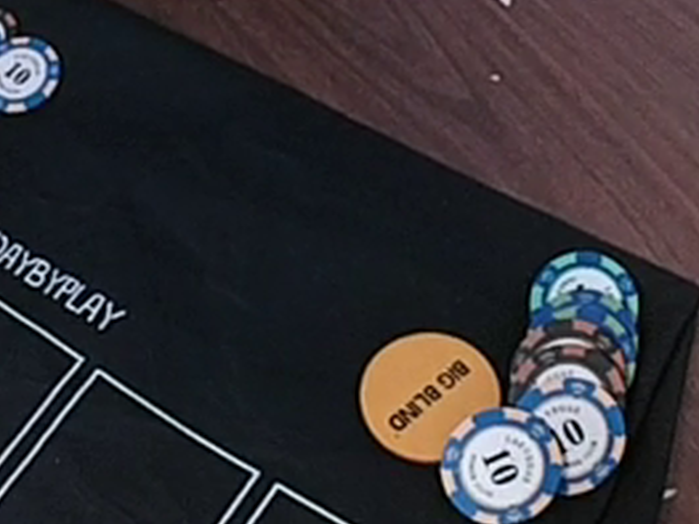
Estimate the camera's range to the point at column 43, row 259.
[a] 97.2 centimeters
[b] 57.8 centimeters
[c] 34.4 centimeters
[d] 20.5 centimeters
c
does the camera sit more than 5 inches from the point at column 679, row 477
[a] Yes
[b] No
a
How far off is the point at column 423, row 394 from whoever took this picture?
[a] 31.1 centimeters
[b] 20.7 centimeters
a
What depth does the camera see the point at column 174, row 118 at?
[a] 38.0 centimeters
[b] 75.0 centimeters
a
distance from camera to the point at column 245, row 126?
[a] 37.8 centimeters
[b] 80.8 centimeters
a
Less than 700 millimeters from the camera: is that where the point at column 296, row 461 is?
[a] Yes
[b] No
a
